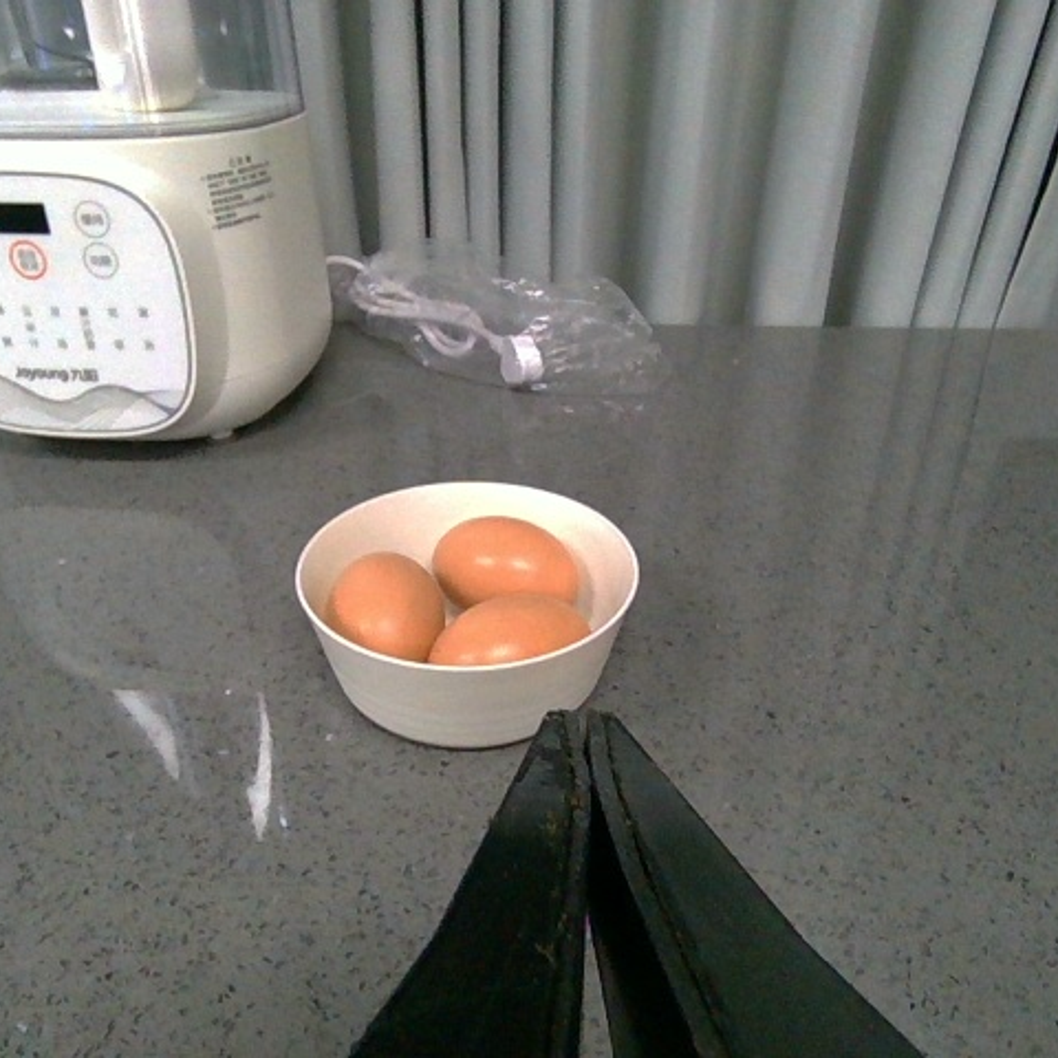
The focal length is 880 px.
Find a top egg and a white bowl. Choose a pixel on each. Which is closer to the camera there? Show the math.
Top egg: pixel (492, 556), depth ~ 32.9 cm
White bowl: pixel (452, 706), depth ~ 27.3 cm
Comparison: 27.3 < 32.9
Answer: white bowl
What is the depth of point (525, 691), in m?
0.27
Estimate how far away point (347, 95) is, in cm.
64.9
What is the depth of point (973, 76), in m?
0.60
